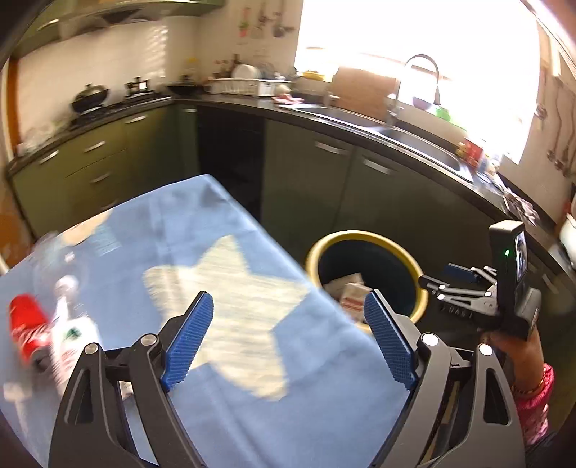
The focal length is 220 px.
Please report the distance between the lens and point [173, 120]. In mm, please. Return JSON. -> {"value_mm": 1221}
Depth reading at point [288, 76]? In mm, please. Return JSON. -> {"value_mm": 1124}
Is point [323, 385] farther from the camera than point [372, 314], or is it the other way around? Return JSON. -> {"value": "point [323, 385]"}
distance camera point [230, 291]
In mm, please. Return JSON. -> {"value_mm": 255}
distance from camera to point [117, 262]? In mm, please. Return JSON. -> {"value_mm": 256}
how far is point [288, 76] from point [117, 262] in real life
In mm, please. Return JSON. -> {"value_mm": 1382}
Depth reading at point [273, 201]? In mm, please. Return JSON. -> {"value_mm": 1034}
